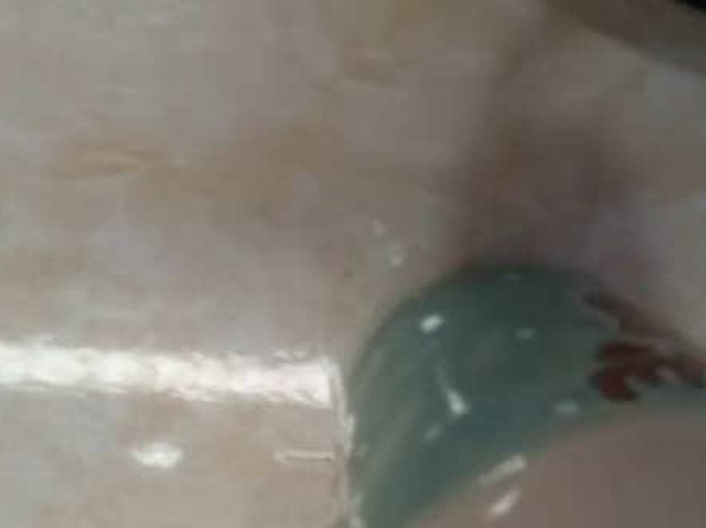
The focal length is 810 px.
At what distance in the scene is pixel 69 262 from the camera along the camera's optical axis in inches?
6.55

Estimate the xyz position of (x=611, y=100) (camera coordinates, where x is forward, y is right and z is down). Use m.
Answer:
(0.162, 0.053, -0.034)

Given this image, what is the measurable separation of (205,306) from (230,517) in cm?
5.2

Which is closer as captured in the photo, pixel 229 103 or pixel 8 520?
pixel 229 103

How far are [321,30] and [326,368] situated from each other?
71 millimetres

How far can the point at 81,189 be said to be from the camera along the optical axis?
16.2cm

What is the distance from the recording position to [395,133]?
0.531 ft

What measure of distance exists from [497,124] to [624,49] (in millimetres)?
31

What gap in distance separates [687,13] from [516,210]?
5.5 centimetres

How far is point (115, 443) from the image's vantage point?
0.18 meters

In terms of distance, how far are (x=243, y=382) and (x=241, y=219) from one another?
0.120 feet

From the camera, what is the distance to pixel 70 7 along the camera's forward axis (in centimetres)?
15.2

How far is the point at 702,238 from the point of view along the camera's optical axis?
17.0 cm

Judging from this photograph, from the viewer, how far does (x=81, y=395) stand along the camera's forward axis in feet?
0.57

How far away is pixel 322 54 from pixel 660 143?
0.07m

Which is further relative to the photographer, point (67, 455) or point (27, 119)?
point (67, 455)

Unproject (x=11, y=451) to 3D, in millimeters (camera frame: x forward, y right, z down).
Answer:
(177, -80, 44)

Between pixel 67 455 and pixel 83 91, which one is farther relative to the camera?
pixel 67 455

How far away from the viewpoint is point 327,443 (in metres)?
0.18

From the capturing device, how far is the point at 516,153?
164mm

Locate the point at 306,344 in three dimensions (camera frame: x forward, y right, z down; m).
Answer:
(0.173, -0.010, 0.017)
